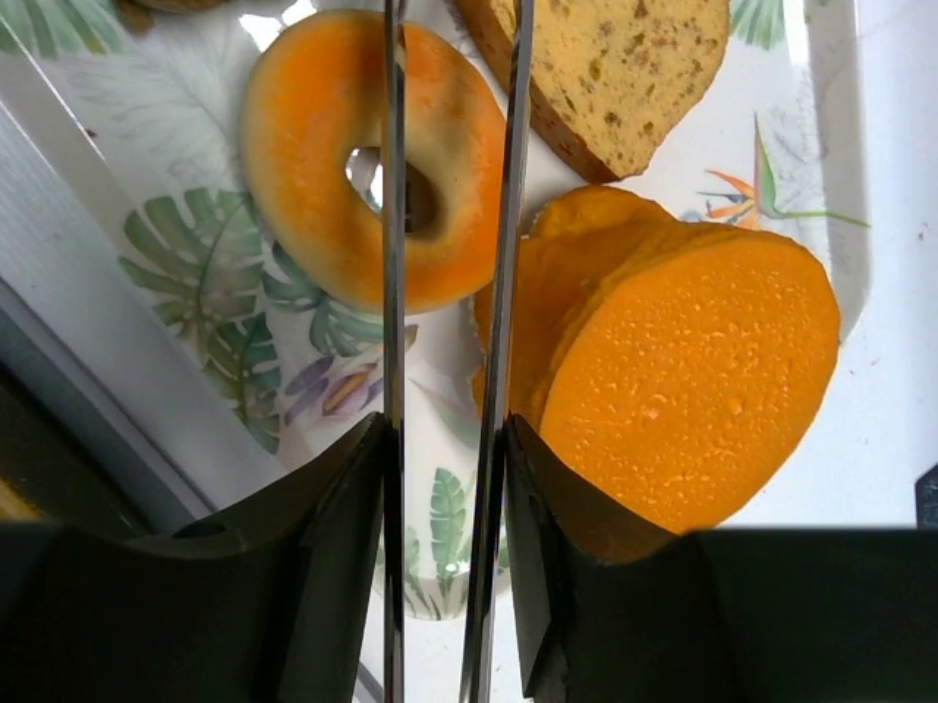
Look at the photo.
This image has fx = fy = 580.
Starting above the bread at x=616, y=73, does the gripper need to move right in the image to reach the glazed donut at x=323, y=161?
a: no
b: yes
a: no
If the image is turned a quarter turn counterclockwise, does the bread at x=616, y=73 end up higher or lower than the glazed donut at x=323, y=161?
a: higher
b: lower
a: higher
